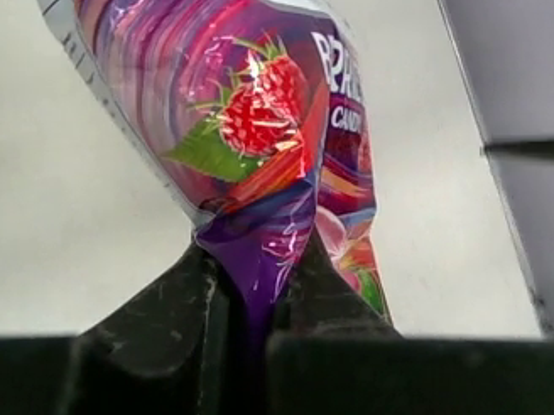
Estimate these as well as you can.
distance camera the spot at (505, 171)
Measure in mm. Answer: 753 millimetres.
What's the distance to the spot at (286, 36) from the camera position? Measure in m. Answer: 0.114 metres.
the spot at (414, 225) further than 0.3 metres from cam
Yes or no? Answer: Yes.
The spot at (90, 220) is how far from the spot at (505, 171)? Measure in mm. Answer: 497 millimetres.
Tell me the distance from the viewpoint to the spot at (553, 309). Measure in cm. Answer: 77.1 centimetres.
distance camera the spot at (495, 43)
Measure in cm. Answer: 70.8 centimetres.
